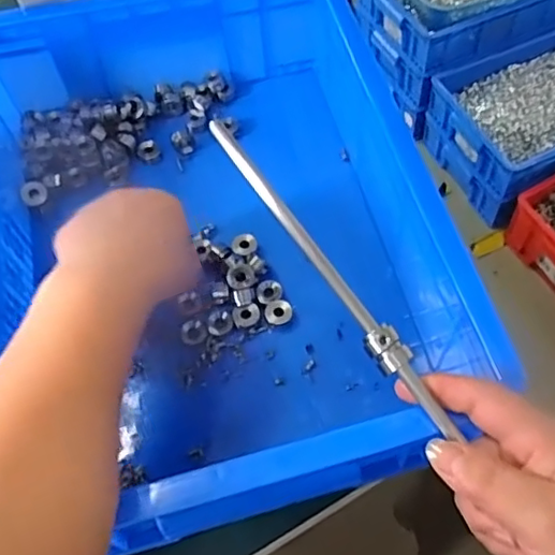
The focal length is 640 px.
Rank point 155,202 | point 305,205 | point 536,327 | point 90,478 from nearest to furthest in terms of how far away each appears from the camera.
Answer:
point 90,478
point 155,202
point 305,205
point 536,327

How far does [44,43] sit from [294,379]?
343 millimetres

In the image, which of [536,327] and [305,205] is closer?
[305,205]

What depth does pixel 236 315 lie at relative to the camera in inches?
18.59

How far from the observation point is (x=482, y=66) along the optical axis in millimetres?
1484

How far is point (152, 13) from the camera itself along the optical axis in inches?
21.28

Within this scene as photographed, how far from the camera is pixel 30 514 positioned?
270mm

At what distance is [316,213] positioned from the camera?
539 mm

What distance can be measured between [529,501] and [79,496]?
0.658ft

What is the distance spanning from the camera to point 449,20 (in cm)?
139.4

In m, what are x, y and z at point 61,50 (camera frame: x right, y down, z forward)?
(-0.179, -0.189, 0.547)

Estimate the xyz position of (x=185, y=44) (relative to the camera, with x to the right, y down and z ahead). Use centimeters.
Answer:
(-8.0, -20.5, 56.9)

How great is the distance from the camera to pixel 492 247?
55.60 inches

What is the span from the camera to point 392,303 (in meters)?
0.49

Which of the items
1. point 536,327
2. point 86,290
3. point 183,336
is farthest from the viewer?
point 536,327

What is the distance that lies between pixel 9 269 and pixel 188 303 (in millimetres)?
125

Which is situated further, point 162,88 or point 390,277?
point 162,88

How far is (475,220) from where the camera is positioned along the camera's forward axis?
1.43 metres

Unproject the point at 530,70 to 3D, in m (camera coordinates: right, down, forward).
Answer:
(0.613, -0.501, 1.497)

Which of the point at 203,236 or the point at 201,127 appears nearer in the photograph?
the point at 203,236

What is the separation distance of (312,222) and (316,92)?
0.468 feet

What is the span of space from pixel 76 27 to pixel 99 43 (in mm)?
22

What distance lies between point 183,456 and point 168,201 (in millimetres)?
168
